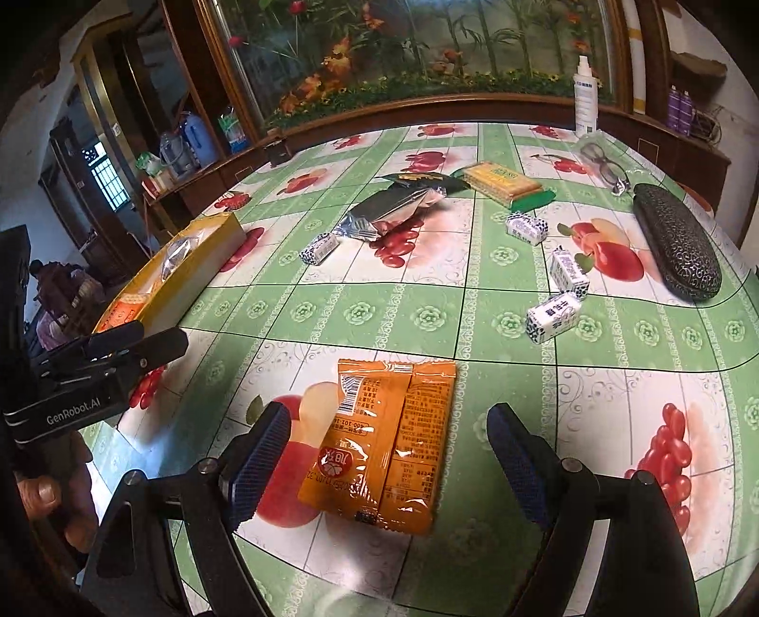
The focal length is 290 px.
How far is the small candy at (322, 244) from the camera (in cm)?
26.2
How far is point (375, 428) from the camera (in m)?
0.133
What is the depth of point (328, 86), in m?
0.963
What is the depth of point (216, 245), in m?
0.291
